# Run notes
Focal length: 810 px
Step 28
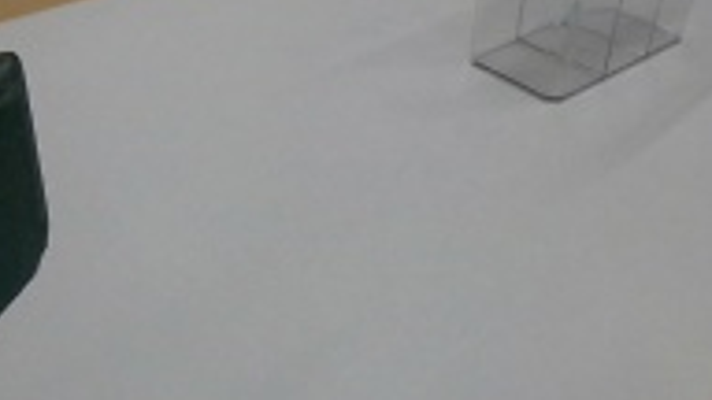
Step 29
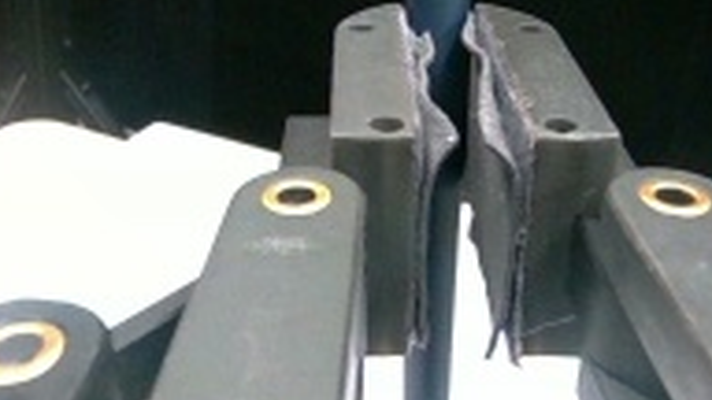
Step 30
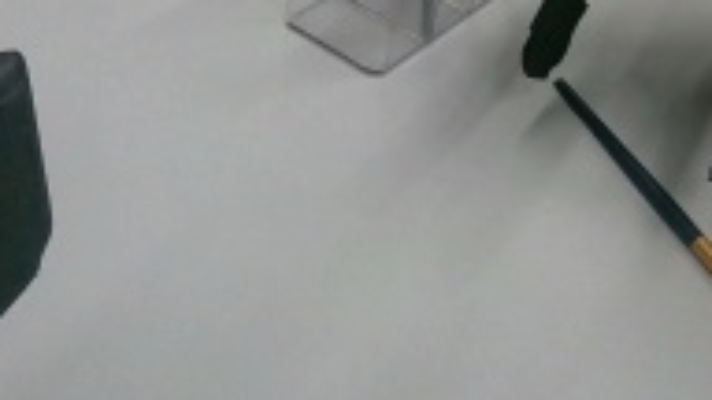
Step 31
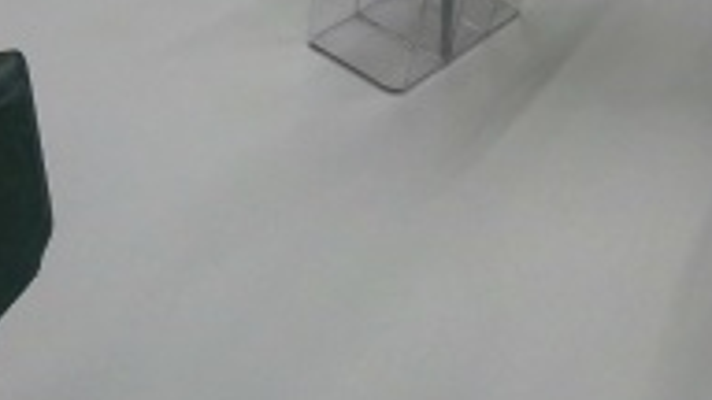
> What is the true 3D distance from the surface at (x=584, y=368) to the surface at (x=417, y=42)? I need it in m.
0.161 m
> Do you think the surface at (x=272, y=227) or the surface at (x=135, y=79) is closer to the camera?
The surface at (x=272, y=227)
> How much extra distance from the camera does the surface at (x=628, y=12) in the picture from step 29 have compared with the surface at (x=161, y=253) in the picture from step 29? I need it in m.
0.602 m
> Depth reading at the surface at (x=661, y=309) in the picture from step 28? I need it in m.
0.285 m
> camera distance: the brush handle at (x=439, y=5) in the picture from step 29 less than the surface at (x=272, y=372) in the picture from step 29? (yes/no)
No
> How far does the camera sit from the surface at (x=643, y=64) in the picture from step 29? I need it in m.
0.989 m
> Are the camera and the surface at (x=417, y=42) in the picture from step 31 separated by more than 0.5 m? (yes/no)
No
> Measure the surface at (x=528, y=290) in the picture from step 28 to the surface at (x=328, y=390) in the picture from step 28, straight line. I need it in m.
0.083 m
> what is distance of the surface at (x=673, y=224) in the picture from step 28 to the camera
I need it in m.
0.323 m
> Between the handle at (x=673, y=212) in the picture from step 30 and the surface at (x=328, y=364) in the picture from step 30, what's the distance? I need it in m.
0.163 m
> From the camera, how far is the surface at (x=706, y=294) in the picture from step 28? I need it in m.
0.291 m
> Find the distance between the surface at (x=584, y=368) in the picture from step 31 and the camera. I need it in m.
0.281 m
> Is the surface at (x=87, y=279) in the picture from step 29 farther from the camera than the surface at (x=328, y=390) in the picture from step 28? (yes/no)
Yes
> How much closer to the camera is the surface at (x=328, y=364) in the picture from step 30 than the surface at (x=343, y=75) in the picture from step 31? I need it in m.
0.121 m
